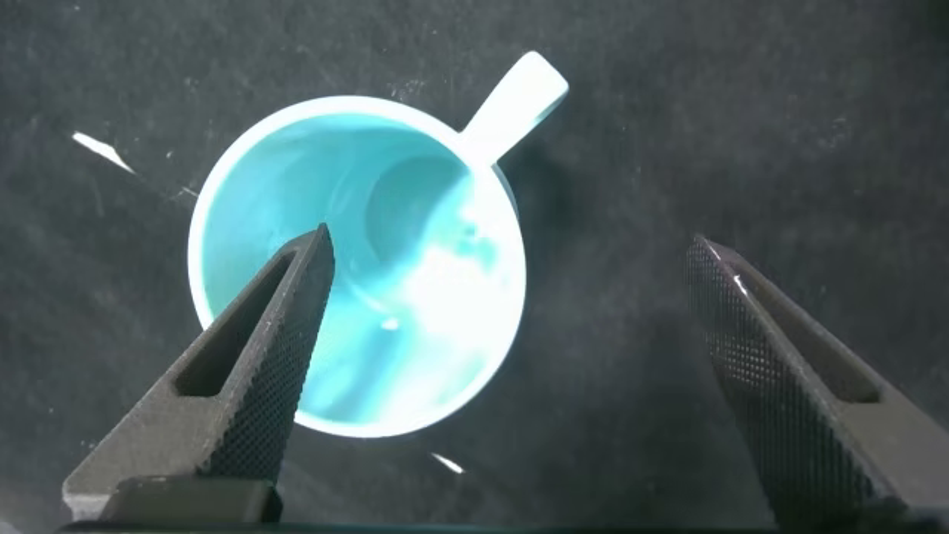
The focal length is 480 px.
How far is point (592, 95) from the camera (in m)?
0.180
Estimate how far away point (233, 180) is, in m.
0.107
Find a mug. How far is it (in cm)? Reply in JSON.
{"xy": [433, 209], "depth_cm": 19.5}
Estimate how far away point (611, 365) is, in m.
0.205
